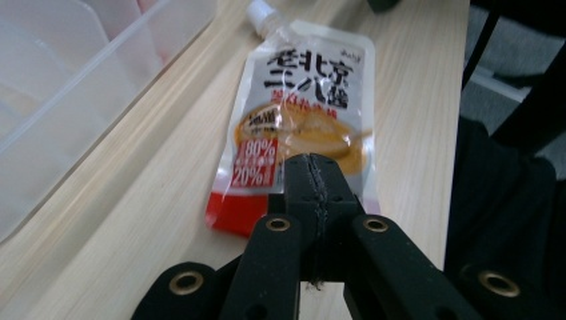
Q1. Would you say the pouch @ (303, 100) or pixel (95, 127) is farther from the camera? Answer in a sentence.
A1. The pouch @ (303, 100) is further away.

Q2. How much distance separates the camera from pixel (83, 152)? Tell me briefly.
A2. Close to 15.1cm.

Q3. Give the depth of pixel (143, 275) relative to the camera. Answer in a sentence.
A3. It's 13.7cm away.

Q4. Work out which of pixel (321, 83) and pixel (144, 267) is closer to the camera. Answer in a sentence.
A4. Pixel (144, 267) is closer to the camera.

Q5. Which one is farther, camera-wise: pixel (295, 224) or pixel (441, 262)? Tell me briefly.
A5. Pixel (441, 262), by depth.

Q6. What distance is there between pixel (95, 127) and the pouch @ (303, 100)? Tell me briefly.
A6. Somewhere around 11.5cm.

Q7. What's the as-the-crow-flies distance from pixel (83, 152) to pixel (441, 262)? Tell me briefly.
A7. Roughly 20.3cm in a straight line.

